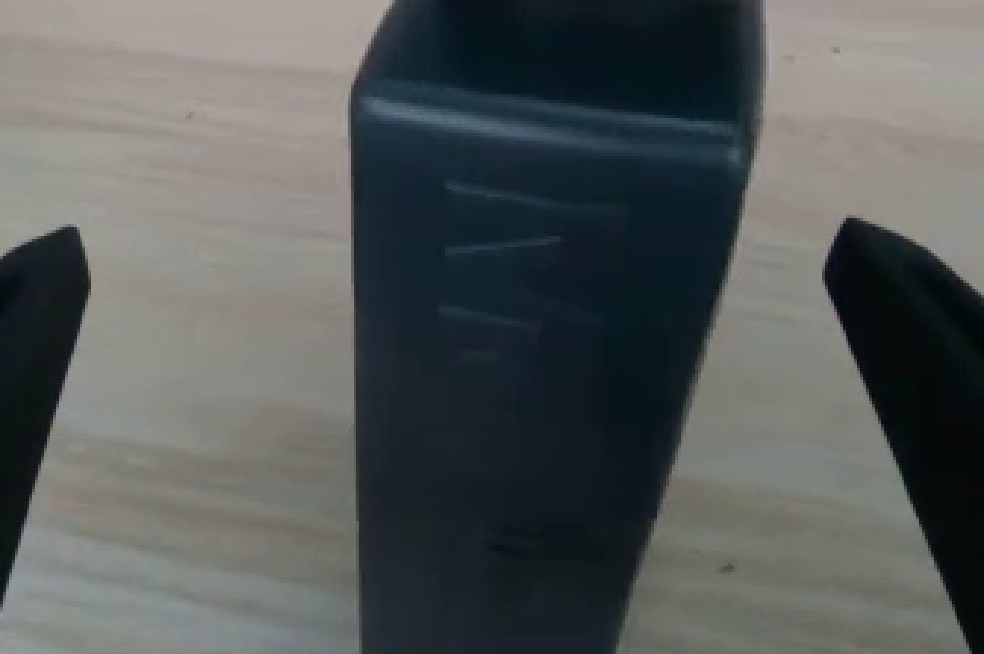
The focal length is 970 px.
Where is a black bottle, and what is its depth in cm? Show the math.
Location: (558, 89)
Endpoints: (353, 224), (725, 263)
Apparent size = sqrt((725 - 353)^2 + (263 - 224)^2) = 374 px
True size ≈ 3.2 cm
Depth = focal length * true size / apparent size = 970 * 3.2 / 374 = 8.3 cm
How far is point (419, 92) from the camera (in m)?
0.079
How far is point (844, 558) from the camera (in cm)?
16.5
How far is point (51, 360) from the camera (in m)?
0.108
